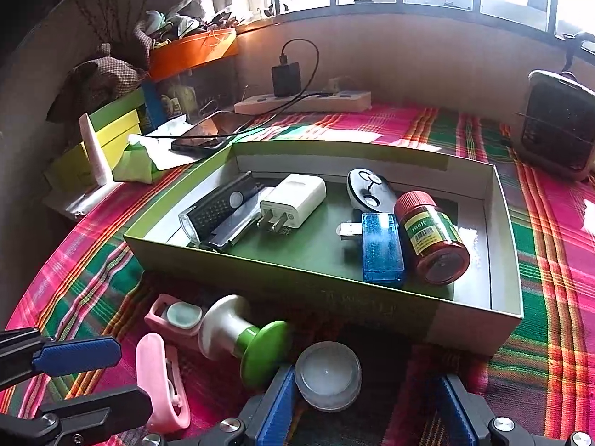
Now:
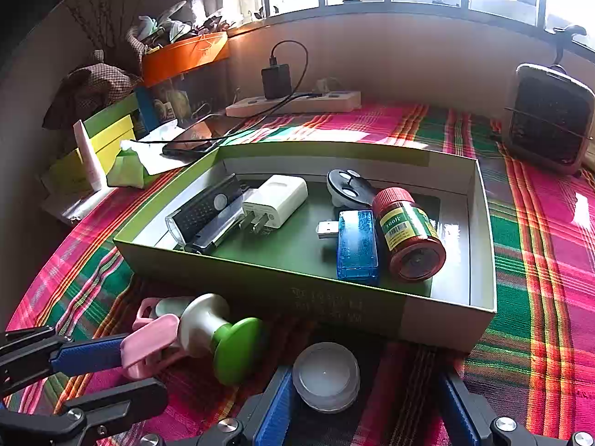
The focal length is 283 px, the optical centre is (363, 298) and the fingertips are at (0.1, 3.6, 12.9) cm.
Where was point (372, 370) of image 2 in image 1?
[400, 372]
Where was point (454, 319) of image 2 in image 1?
[481, 323]
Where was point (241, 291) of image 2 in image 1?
[261, 291]
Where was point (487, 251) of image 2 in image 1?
[509, 256]
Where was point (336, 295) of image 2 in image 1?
[362, 298]
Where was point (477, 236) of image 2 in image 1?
[497, 242]
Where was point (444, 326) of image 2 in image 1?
[472, 330]
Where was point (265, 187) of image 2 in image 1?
[283, 185]
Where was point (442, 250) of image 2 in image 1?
[466, 255]
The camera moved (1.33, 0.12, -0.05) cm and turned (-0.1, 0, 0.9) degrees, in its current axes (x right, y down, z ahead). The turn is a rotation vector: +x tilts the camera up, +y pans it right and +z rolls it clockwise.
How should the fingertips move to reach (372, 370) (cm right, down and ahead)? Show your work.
Same point in image 1: (400, 372)
Lens distortion: small
Without the rotation = (400, 372) rotated by (0.1, 0, -0.9) degrees = (401, 371)
Disparity in x = 401 - 372 = 29 px
Pixels from centre = 401 - 363 = 38 px
Depth = (focal length × move right - pixels from centre × move ahead) / disparity = (283 × 1.33 - 38 × (-0.05)) / 29 = (376.39 - (-1.9)) / 29 = 378.29 / 29 = 13.0 cm
Right of the camera = (x - centre x) × depth / focal length = (372 - 363) × 13.0 / 283 = 0.4 cm
Down from the camera = (y - centre y) × depth / focal length = (370 - 298) × 13.0 / 283 = 3.3 cm
From the fingertips = (right, down, depth) - fingertips = (0.4, 3.3, 13.0) - (0.1, 3.6, 12.9) = (0.3, -0.3, 0.1) cm
Between the fingers? yes
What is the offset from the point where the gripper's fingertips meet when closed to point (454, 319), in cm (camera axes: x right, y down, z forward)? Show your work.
Same point in image 1: (481, 323)
Lens distortion: too large to triangulate
Depth ≈ 11.3 cm
Right of the camera ≈ 3.8 cm
Down from the camera ≈ 0.9 cm
From the fingertips = (right, down, depth) - fingertips = (3.8, 0.9, 11.3) - (0.1, 3.6, 12.9) = (3.7, -2.7, -1.6) cm
Between the fingers? no
